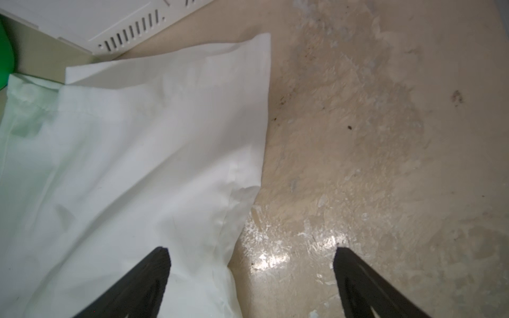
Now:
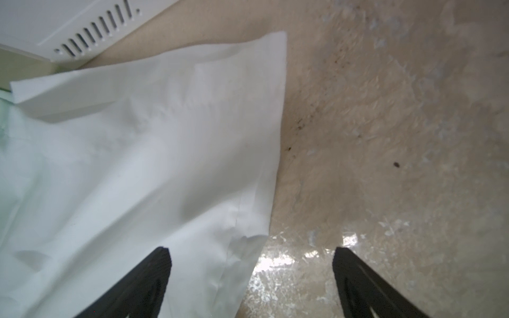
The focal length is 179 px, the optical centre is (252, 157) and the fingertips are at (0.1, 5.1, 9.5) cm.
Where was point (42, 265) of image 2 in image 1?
[70, 226]
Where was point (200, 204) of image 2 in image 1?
[208, 163]
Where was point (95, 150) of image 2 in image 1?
[127, 119]
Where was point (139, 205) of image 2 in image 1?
[160, 163]
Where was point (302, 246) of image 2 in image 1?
[286, 193]
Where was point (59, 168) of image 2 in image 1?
[95, 135]
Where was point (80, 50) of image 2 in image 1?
[116, 46]
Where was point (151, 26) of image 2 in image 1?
[170, 30]
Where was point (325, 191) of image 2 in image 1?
[301, 149]
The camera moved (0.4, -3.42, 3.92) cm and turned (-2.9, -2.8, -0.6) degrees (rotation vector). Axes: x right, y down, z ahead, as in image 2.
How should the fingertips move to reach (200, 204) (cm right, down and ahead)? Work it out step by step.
Match in image 1: (208, 163)
Lens distortion: small
Corrected for the turn = (208, 163) rotated by (2.9, 2.8, 0.6) degrees = (217, 154)
Disparity in y = 154 - 204 = -50 px
Pixels from centre = 154 - 157 = -3 px
Depth = (focal length * move down - pixels from centre * move ahead) / disparity = (179 * (-3.42) - (-3) * 3.92) / (-50) = (-612.18 - (-11.76)) / (-50) = -600.42 / (-50) = 12.0 cm
Right of the camera ≈ -3.5 cm
Down from the camera ≈ 2.9 cm
Offset = (right, down, depth) - fingertips = (-3.5, 2.9, 12.0) - (0.1, 5.1, 9.5) = (-3.6, -2.2, 2.5) cm
Between the fingers? no
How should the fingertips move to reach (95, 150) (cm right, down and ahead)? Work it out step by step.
Match in image 1: (127, 119)
Lens distortion: small
Corrected for the turn = (127, 119) rotated by (2.9, 2.8, 0.6) degrees = (139, 110)
Disparity in x = 139 - 95 = 44 px
Pixels from centre = 139 - 252 = -113 px
Depth = (focal length * move right - pixels from centre * move ahead) / disparity = (179 * 0.4 - (-113) * 3.92) / 44 = (71.6 - (-442.96)) / 44 = 514.56 / 44 = 11.7 cm
Right of the camera = (x - centre x) * depth / focal length = (95 - 252) * 11.7 / 179 = -10.3 cm
Down from the camera = (y - centre y) * depth / focal length = (150 - 157) * 11.7 / 179 = -0.5 cm
Offset = (right, down, depth) - fingertips = (-10.3, -0.5, 11.7) - (0.1, 5.1, 9.5) = (-10.4, -5.6, 2.2) cm
Between the fingers? no
